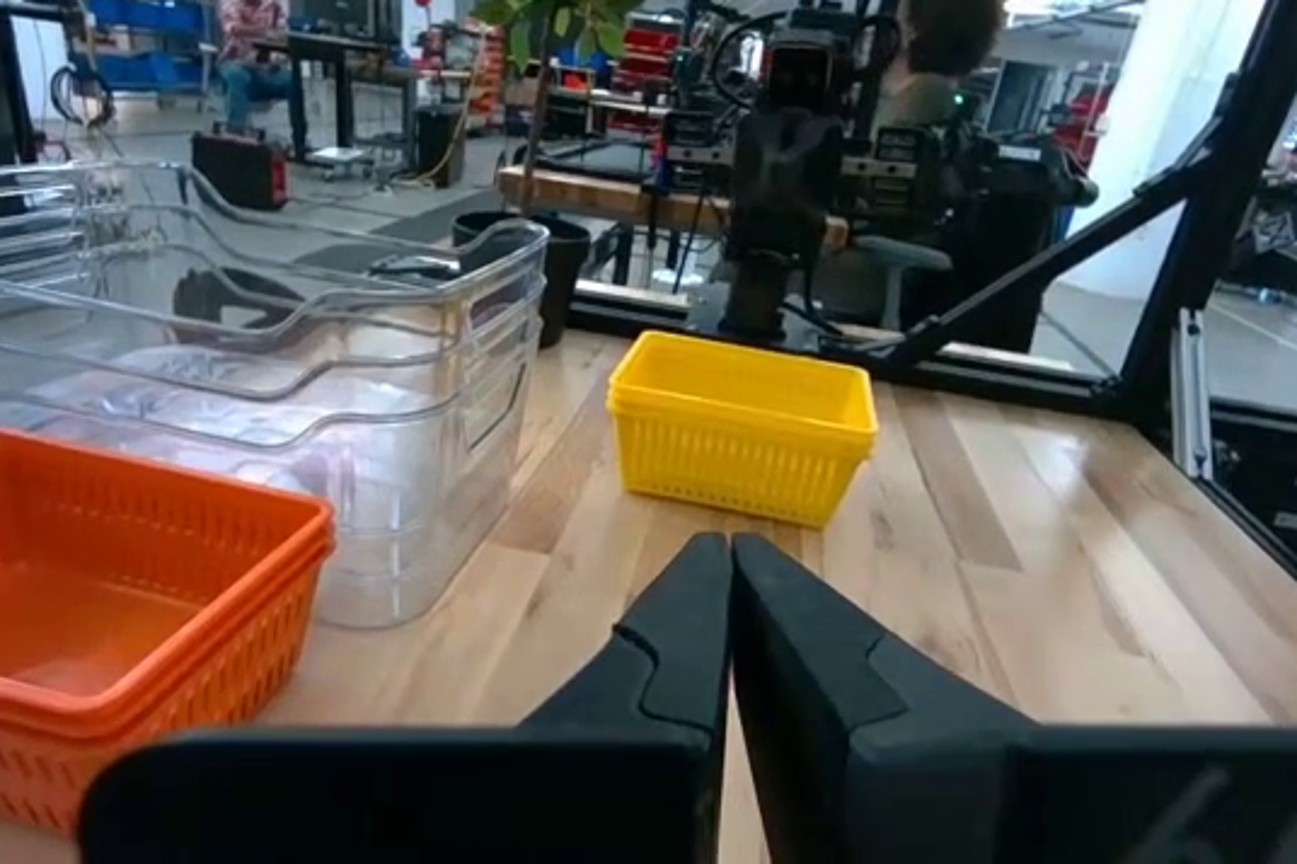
how wide the yellow basket located at <746, 424> is in centimetres? No need to be exact. Answer: about 15 centimeters
If you stretched a string from the yellow basket located at <746, 424> straight to the orange basket located at <107, 574>, how long would it be in centimetres? No need to be exact. Answer: about 31 centimeters
I'm trying to tell which is farther from the camera, the orange basket located at <107, 574> or the yellow basket located at <746, 424>. Answer: the yellow basket
